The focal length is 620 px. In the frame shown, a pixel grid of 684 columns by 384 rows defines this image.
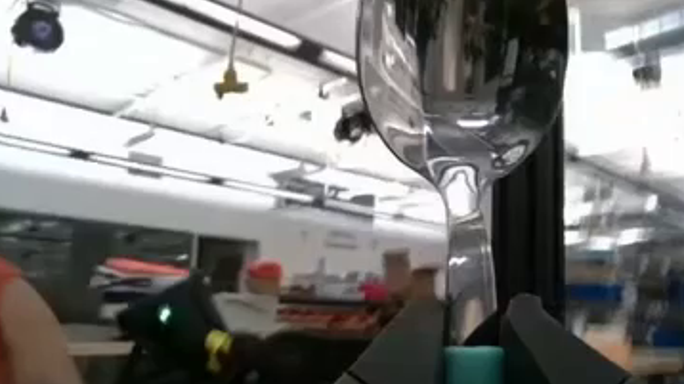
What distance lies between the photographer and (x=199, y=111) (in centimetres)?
426.2

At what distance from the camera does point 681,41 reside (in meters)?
3.07

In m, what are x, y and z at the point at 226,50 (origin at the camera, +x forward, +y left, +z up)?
(3.705, 0.657, 0.816)

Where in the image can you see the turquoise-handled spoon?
[465, 83]

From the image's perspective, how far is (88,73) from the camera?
154.48 inches

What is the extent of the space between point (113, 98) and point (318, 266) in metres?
1.77

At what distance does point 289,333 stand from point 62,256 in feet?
13.47

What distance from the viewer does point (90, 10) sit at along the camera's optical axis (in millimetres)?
3439

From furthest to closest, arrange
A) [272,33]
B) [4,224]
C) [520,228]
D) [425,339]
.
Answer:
[4,224], [272,33], [520,228], [425,339]

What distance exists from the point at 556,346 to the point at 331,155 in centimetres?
455.6

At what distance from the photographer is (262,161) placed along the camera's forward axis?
4.62m

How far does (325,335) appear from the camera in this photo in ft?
1.75

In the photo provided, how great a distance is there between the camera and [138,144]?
443.4cm

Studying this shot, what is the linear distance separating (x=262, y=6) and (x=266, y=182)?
5.160ft

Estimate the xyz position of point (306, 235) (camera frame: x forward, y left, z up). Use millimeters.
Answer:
(4583, 247, -325)

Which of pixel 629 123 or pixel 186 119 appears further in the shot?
pixel 186 119

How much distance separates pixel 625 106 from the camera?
360.2 centimetres
